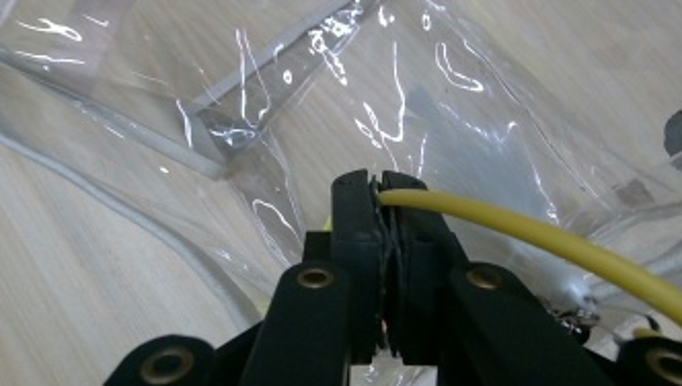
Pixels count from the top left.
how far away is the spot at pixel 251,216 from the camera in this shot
30.0 cm
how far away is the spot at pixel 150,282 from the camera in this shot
29.5 cm
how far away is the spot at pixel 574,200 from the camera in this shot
29.5 cm
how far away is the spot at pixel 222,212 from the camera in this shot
30.2 cm
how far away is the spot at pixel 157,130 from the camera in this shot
31.2 cm
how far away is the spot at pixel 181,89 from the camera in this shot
31.5 cm
